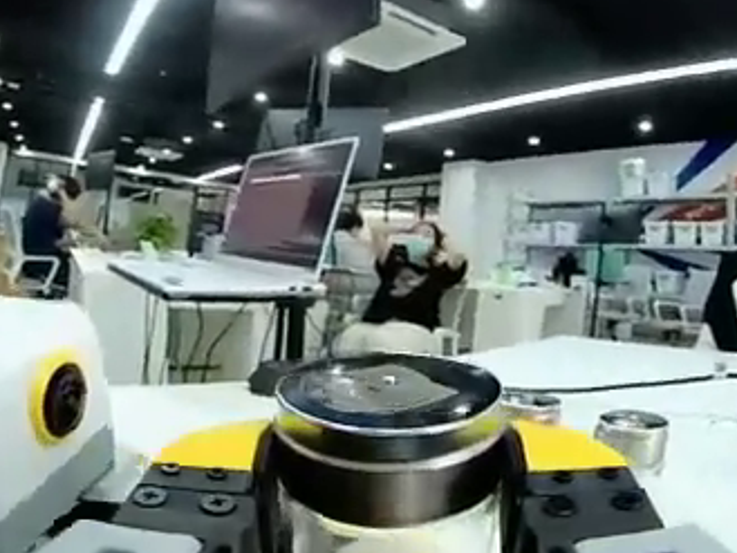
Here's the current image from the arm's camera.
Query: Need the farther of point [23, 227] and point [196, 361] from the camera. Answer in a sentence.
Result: That's point [23, 227].
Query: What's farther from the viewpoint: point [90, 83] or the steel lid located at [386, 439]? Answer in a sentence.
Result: Point [90, 83] is further.
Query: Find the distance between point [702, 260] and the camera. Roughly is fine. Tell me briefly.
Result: Around 3.9 m.
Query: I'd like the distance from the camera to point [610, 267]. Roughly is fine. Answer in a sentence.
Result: I'd say 3.5 m.
